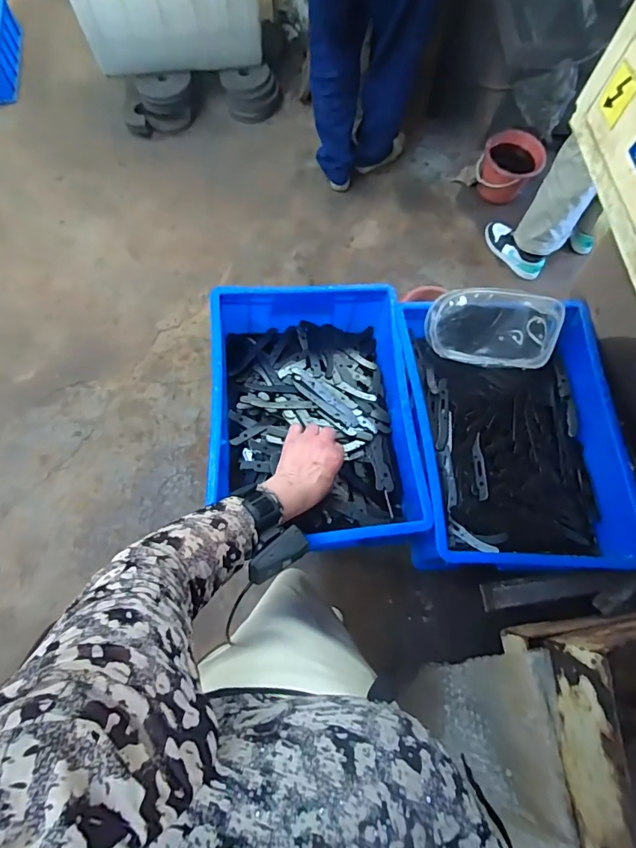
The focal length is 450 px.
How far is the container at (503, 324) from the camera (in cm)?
70.5
